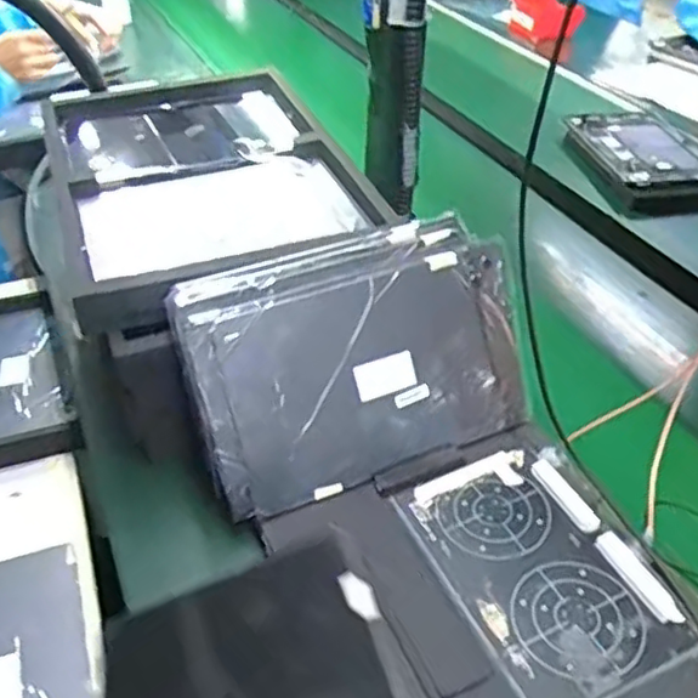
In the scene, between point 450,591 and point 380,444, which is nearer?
point 450,591

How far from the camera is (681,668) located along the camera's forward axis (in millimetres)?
496

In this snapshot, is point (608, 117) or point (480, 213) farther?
point (608, 117)

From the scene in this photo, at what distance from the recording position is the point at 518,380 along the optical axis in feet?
2.155

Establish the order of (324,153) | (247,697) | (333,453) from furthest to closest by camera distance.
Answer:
(324,153)
(333,453)
(247,697)

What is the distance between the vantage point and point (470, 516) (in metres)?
0.598

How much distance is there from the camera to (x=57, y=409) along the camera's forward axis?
872 mm

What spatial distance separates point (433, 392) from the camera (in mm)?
637

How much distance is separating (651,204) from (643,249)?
10.2 cm

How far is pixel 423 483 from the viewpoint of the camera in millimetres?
625

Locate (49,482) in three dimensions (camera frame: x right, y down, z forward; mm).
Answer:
(-325, 145, 810)

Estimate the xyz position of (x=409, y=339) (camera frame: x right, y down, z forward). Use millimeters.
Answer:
(50, -8, 617)

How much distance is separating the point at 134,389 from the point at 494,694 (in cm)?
35.7

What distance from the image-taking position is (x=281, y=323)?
22.73 inches

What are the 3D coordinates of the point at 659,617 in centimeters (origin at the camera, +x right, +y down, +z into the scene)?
(21.8, 18.8, 52.5)

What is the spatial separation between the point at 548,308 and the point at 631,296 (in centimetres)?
18.1

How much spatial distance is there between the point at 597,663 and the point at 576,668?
15mm

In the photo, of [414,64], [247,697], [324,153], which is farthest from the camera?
[324,153]

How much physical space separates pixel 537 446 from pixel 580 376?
12.3cm

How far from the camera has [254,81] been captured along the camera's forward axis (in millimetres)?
915

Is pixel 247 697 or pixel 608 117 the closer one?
pixel 247 697

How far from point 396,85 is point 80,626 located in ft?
1.906

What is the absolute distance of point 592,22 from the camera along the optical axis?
1992mm
